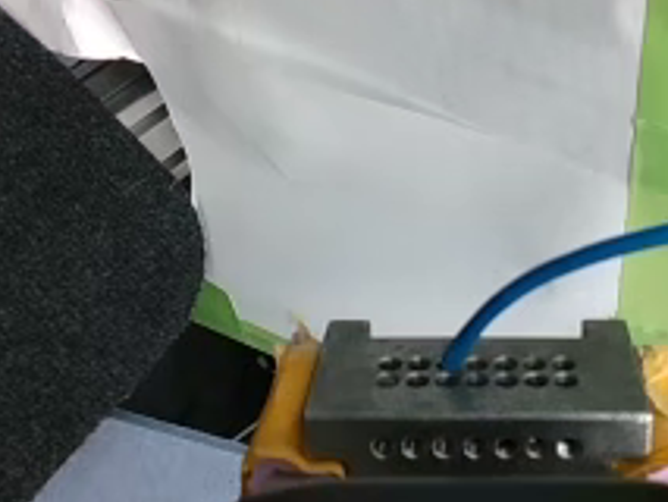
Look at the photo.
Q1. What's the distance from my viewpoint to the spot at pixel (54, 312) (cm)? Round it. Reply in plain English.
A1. From the look of it, the spot at pixel (54, 312) is 47 centimeters from the camera.

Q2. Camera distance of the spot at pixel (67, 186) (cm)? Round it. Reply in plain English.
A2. The camera sees the spot at pixel (67, 186) at a depth of 48 centimeters.

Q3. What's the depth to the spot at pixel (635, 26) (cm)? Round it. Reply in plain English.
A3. The spot at pixel (635, 26) lies at roughly 25 centimeters from the camera.

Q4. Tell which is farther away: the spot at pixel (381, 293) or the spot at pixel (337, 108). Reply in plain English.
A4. In this photo, of the spot at pixel (381, 293) and the spot at pixel (337, 108), the more distant one is the spot at pixel (381, 293).

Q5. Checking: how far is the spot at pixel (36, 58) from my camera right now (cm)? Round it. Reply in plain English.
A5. The camera sees the spot at pixel (36, 58) at a depth of 48 centimeters.

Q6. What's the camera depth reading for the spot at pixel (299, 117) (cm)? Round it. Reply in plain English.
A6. Along the camera's viewing axis, the spot at pixel (299, 117) is 40 centimeters out.

